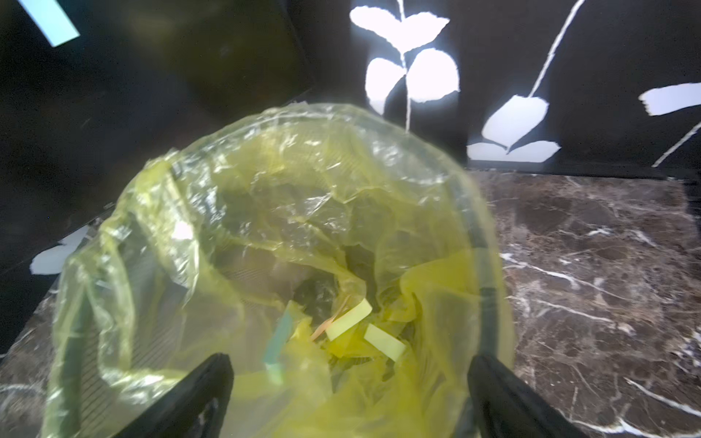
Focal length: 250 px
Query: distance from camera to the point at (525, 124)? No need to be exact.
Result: roughly 0.39m
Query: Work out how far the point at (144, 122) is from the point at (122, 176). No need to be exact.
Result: roughly 0.08m
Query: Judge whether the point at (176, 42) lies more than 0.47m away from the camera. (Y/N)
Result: N
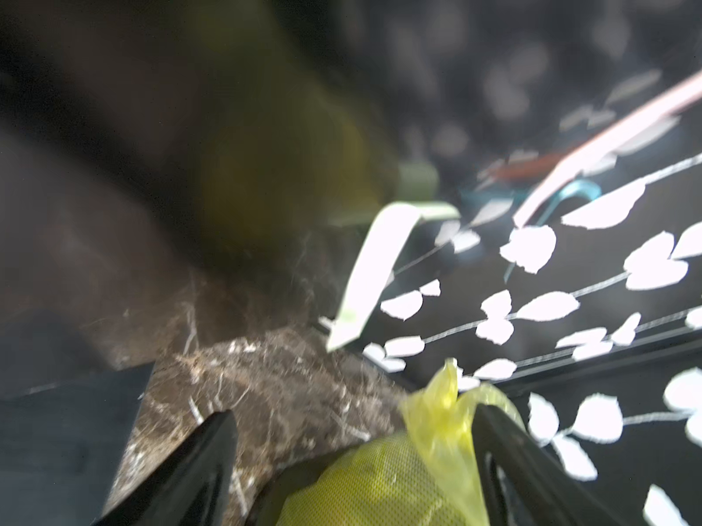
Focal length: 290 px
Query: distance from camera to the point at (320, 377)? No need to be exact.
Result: roughly 0.51m
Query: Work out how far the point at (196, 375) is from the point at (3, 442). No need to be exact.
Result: roughly 0.15m
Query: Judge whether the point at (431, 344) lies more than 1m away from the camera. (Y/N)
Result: N
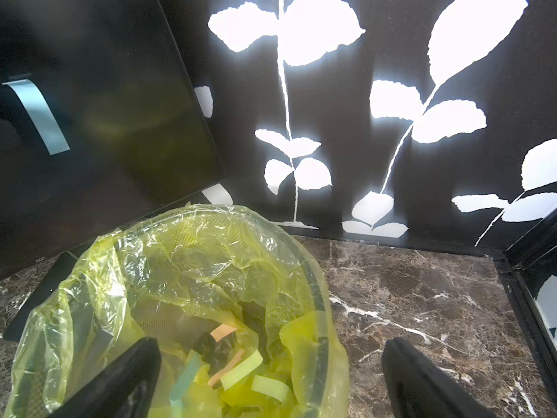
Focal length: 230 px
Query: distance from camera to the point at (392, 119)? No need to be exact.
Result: roughly 0.38m
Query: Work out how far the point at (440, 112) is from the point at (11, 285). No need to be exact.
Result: roughly 0.92m
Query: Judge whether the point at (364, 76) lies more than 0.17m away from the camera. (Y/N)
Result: Y
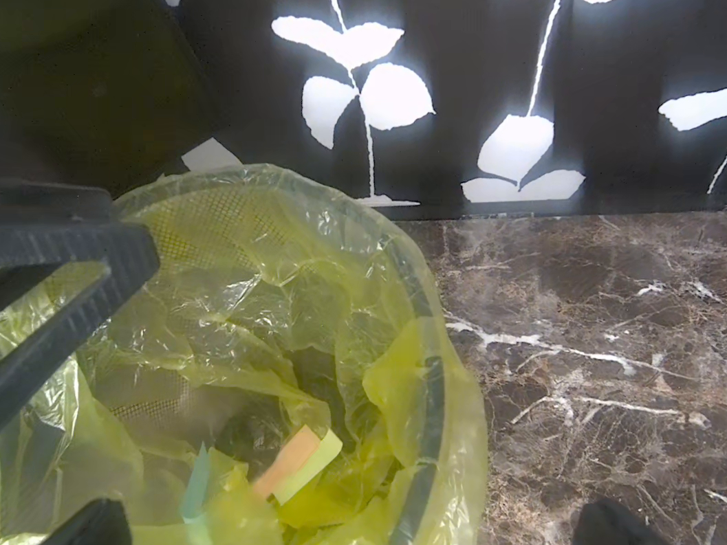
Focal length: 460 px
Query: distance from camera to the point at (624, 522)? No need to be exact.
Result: roughly 0.08m
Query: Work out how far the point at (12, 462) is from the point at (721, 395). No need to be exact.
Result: roughly 0.54m
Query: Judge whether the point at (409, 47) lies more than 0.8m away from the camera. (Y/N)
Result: N
